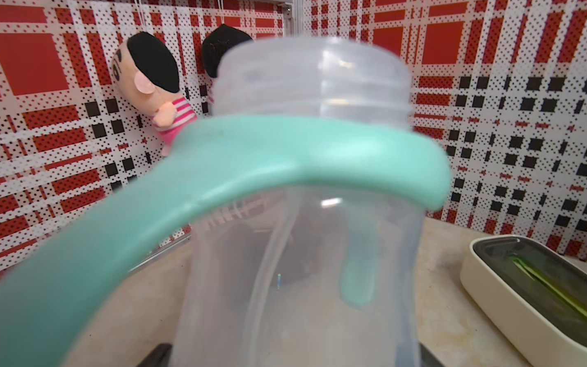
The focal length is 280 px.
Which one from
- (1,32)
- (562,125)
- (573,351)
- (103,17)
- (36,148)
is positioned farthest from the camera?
(562,125)

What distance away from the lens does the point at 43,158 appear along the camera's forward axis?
1.377 ft

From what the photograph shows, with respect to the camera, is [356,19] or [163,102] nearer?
[163,102]

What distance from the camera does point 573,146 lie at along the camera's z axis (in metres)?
0.516

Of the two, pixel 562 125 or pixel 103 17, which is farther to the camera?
pixel 562 125

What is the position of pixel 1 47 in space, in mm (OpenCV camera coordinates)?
(-381, -165, 362)

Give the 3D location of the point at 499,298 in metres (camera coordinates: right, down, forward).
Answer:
(0.274, 0.145, 0.368)

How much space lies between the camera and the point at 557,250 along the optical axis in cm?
58.0

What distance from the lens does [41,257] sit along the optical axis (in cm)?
4.2

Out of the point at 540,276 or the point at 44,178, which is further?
the point at 44,178

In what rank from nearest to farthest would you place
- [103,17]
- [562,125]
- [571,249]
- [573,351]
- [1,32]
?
[573,351] < [1,32] < [103,17] < [562,125] < [571,249]

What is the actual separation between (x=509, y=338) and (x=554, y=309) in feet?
0.215

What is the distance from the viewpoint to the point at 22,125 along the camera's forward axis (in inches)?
15.46

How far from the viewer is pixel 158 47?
1.420 feet

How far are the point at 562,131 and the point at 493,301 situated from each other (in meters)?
0.349

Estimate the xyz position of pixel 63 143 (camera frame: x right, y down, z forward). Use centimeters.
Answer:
(-36.8, -6.0, 43.7)

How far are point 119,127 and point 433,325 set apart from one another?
595 mm

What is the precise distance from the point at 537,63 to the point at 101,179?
80.1 cm

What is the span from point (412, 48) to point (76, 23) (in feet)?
2.039

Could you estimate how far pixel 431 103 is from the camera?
0.642 meters

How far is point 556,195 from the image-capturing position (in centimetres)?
55.3

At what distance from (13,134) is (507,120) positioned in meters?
0.838

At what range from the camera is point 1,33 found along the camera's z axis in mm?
359
